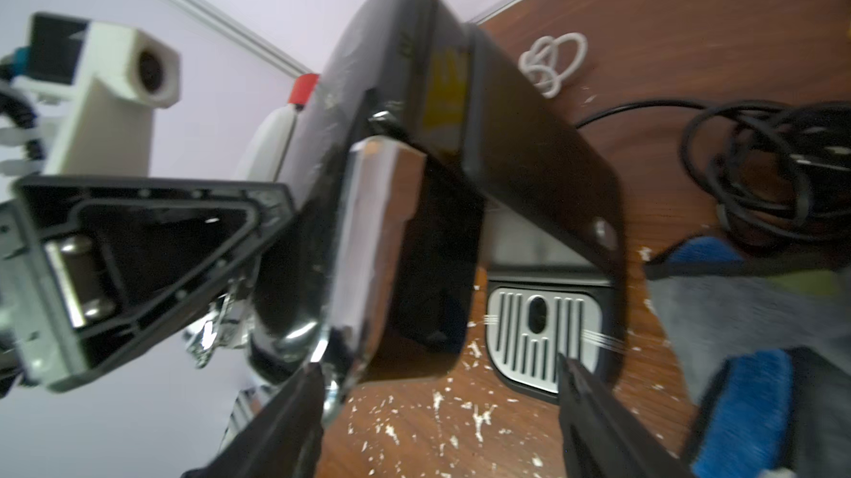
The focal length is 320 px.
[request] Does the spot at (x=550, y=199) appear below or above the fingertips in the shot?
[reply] above
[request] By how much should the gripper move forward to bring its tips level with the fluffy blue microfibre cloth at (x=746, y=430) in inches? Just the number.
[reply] 1.4
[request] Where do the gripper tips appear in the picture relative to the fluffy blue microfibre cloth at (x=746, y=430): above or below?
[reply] above
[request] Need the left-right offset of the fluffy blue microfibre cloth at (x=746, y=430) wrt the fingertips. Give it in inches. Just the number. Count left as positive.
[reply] -6.3
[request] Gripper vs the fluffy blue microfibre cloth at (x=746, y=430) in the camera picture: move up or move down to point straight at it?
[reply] down
